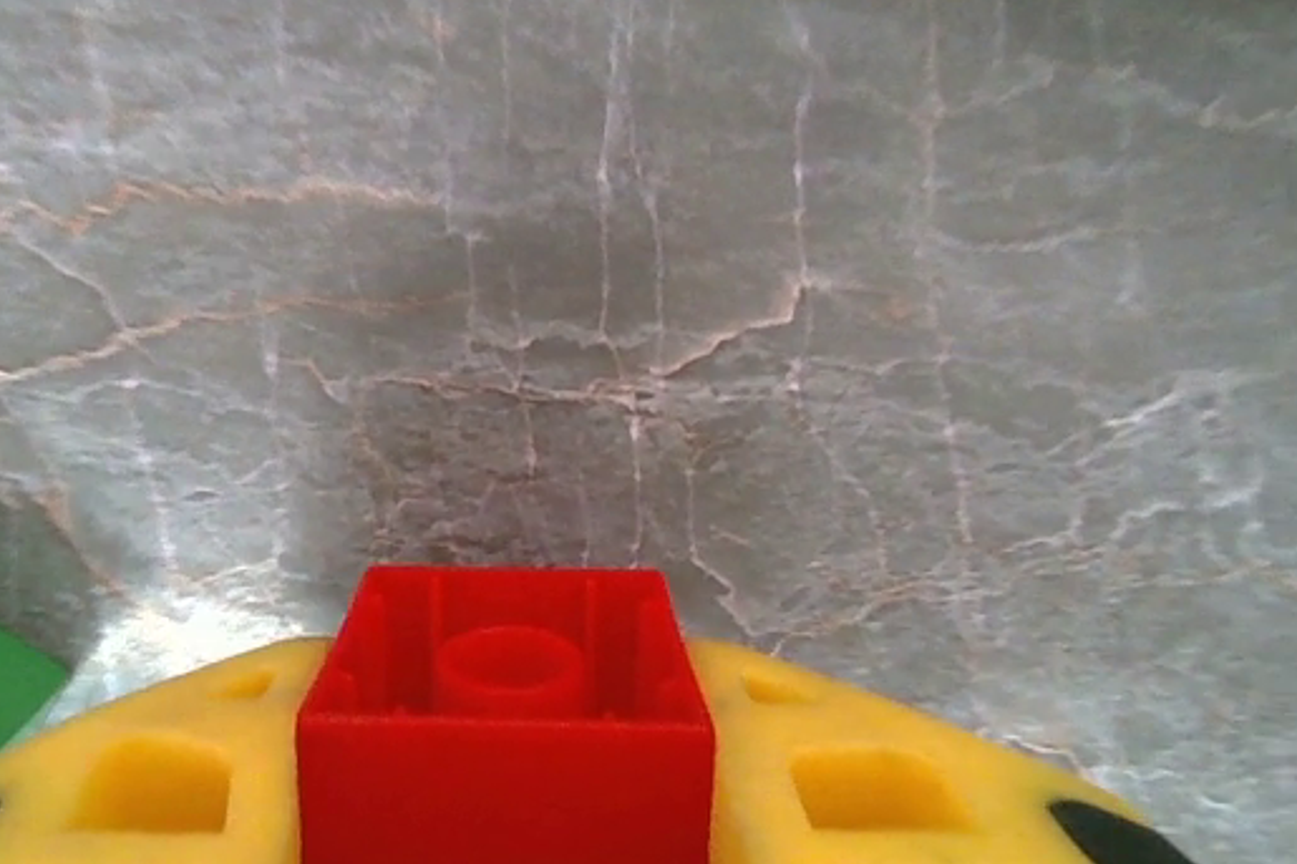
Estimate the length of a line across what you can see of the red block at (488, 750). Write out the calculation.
Real size ≈ 2.9 cm
Endpoints: (298, 750), (713, 750)
Size in pixels = 713 - 298 = 415 px
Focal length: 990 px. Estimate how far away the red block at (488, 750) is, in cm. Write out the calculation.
Depth = focal length · real size / size in pixels = 990 · 2.9 / 415 = 6.9 cm
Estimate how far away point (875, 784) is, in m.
0.068
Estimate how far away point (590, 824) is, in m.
0.065
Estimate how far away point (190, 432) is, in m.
0.114
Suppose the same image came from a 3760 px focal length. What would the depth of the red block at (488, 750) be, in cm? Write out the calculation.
Depth = focal length · real size / size in pixels = 3760 · 2.9 / 415 = 26.3 cm
